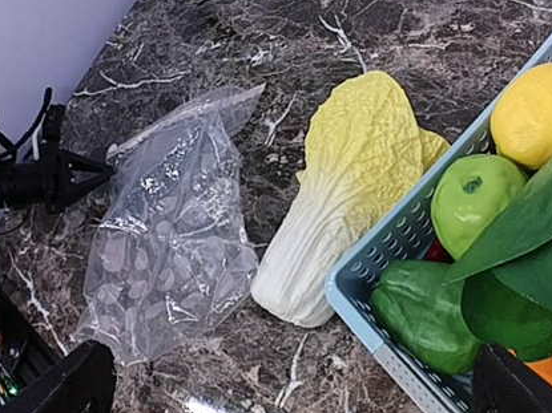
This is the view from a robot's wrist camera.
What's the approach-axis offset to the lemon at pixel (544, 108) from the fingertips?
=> 188 millimeters from the fingertips.
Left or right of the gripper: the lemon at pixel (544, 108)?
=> Pretty sure it's right.
